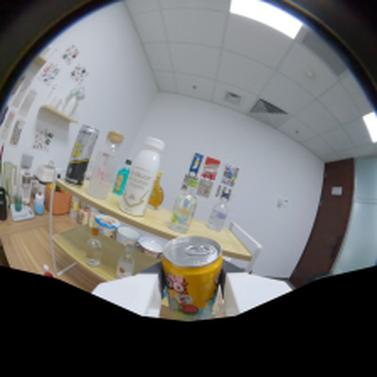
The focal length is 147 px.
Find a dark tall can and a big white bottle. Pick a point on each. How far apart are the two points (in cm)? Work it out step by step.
Dark tall can: at (81, 155), depth ≈ 26.0 cm
Big white bottle: at (143, 175), depth ≈ 25.1 cm
Offset across the image ≈ 17.0 cm
Depth offset = 26.0 − 25.1 = 0.9 cm
Total distance = √(offset across the image² + depth offset²) = √(17.0² + 0.9²) = 17.0 cm
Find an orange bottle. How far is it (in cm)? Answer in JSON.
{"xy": [157, 192], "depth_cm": 36.6}
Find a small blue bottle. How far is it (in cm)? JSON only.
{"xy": [123, 179], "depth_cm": 36.5}
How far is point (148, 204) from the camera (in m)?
0.365
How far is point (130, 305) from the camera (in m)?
0.051
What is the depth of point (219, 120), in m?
2.056
